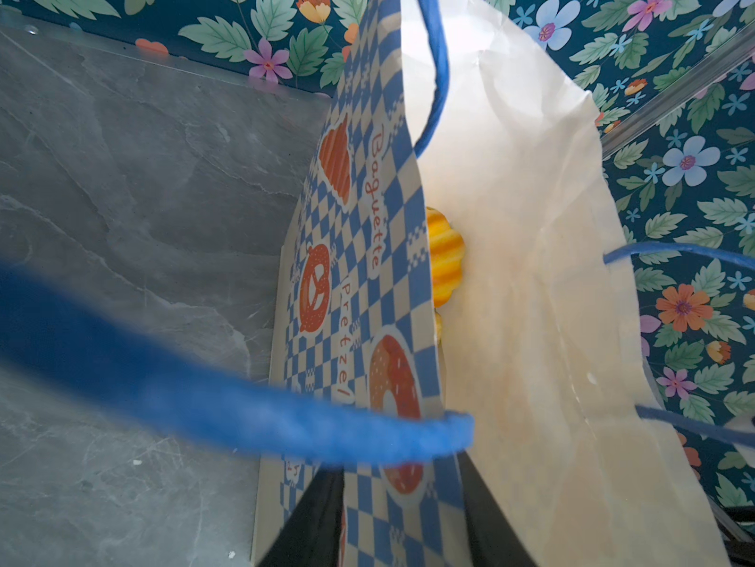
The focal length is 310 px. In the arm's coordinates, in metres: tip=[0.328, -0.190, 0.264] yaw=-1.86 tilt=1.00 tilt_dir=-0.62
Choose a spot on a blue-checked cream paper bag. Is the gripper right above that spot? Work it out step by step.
Blue-checked cream paper bag: at (490, 150)
Spot straight below the gripper: (398, 468)
Offset right in the picture ≈ 0.090 m
Offset up in the picture ≈ 0.189 m
Picture right, in the arm's axes = (cos(yaw), sin(yaw)) = (cos(-1.86), sin(-1.86)) = (-0.285, -0.958)
Picture up, in the arm's axes = (-sin(yaw), cos(yaw)) = (0.958, -0.285)
Move = offset right · picture right + offset up · picture up = 0.090 · (-0.285, -0.958) + 0.189 · (0.958, -0.285) = (0.155, -0.140) m
Target = tip + move = (0.328, -0.190) + (0.155, -0.140) = (0.483, -0.330) m
Length of the move = √(0.155² + (-0.140)²) = 0.209 m
Lined up (within 0.02 m)? 0.209 ≥ 0.02, so no
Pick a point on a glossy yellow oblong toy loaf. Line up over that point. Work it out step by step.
Glossy yellow oblong toy loaf: at (447, 243)
Spot straight below the gripper: (398, 468)
Offset right in the picture ≈ 0.101 m
Offset up in the picture ≈ 0.162 m
Picture right, in the arm's axes = (cos(yaw), sin(yaw)) = (cos(-1.86), sin(-1.86)) = (-0.285, -0.958)
Picture up, in the arm's axes = (-sin(yaw), cos(yaw)) = (0.958, -0.285)
Move = offset right · picture right + offset up · picture up = 0.101 · (-0.285, -0.958) + 0.162 · (0.958, -0.285) = (0.126, -0.143) m
Target = tip + move = (0.328, -0.190) + (0.126, -0.143) = (0.454, -0.333) m
Length of the move = √(0.126² + (-0.143)²) = 0.191 m
Lined up to begin with (within 0.02 m)? 0.191 ≥ 0.02, so no
